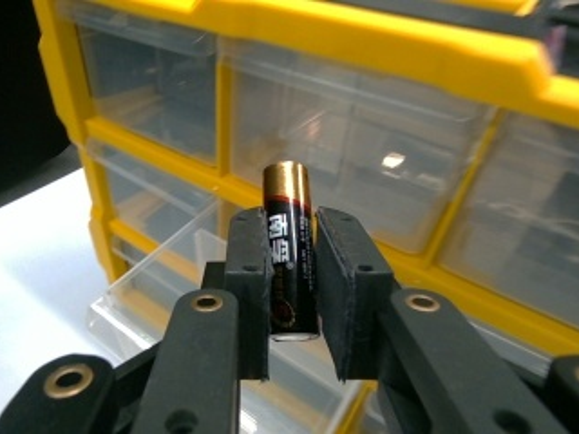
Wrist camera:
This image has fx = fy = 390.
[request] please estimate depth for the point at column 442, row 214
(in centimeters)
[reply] approx. 17.5 centimeters
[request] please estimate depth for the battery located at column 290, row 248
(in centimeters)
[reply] approx. 10.6 centimeters
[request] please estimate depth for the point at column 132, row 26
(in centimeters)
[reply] approx. 19.3 centimeters
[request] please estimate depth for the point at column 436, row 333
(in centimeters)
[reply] approx. 6.4 centimeters
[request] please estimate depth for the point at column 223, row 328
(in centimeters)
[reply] approx. 6.3 centimeters
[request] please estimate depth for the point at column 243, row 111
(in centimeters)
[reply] approx. 20.2 centimeters
